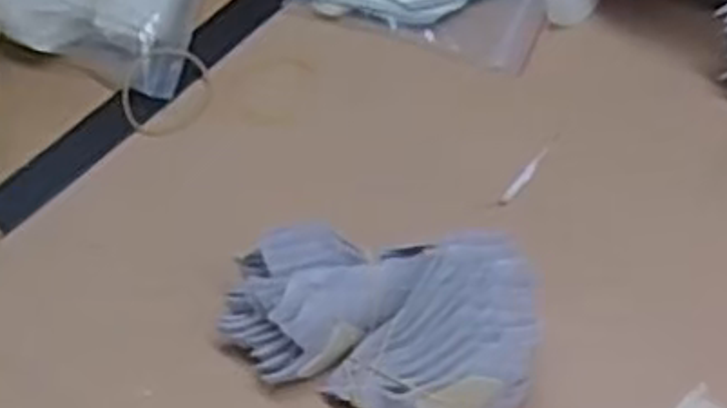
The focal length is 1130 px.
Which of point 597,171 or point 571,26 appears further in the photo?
point 571,26

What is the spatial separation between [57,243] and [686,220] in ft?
0.93

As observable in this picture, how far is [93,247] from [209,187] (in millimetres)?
60

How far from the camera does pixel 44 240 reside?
1.738 feet

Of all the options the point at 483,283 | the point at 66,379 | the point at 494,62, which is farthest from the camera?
the point at 494,62

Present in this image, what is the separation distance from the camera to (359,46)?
58.0cm

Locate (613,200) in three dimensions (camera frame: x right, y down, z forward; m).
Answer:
(0.112, -0.002, 0.506)

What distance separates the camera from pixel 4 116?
56.9cm

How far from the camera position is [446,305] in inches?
17.03

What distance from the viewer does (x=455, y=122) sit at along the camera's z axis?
1.806 ft

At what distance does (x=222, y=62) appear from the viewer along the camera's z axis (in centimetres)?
58.1

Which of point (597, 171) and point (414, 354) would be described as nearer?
point (414, 354)

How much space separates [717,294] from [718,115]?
9.9 cm

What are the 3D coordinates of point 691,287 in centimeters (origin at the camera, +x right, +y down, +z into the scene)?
(13.9, 3.5, 47.5)

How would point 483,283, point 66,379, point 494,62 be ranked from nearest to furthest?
point 483,283 < point 66,379 < point 494,62

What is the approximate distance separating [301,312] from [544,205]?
0.13 m

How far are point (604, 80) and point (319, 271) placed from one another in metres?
0.19

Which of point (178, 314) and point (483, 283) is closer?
point (483, 283)

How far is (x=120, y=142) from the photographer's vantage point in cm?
55.8

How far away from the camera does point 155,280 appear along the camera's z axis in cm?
51.1

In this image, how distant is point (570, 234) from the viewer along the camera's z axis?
0.50 m

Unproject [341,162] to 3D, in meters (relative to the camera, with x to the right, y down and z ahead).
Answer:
(-0.010, -0.020, 0.547)

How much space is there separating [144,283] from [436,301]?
14.5 centimetres
